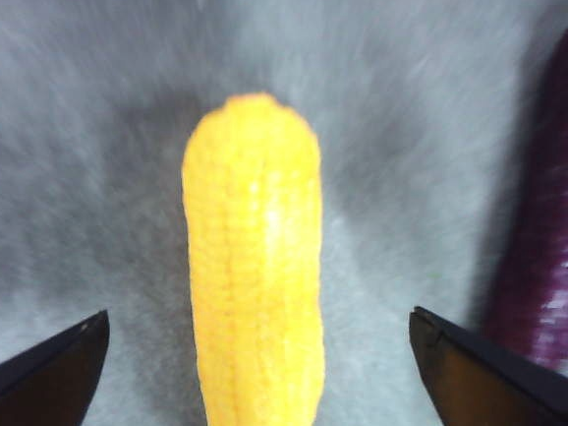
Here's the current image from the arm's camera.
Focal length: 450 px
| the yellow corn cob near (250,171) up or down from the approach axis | up |
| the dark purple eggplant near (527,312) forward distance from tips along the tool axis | 1.3 inches |
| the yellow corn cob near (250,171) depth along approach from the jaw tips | 0.4 inches |
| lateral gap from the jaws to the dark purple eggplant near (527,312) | right: 3.9 inches |
